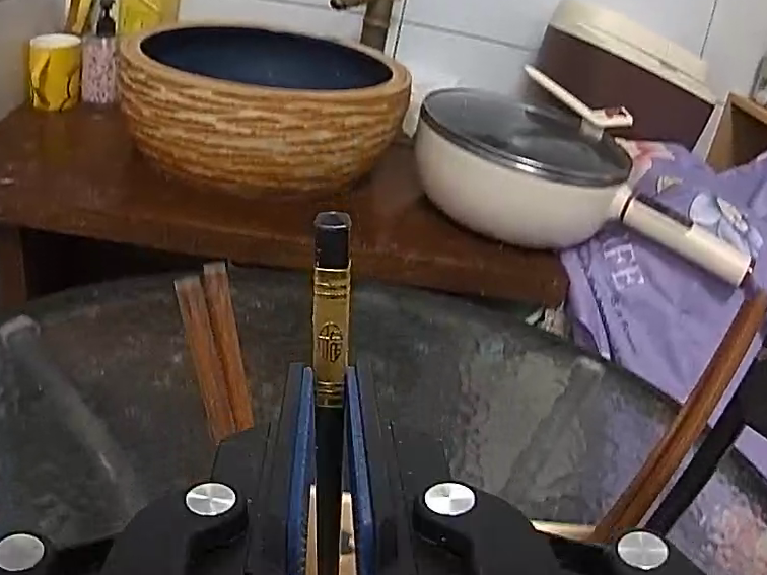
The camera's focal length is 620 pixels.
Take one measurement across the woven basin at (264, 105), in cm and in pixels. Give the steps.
True span ≈ 34.2 cm
Opposite edges: (117, 91), (396, 134)
Span in the image = √((396 − 117)² + (134 − 91)²) = 282 px
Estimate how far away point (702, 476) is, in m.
0.13
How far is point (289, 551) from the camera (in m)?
0.07
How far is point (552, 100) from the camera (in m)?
0.90
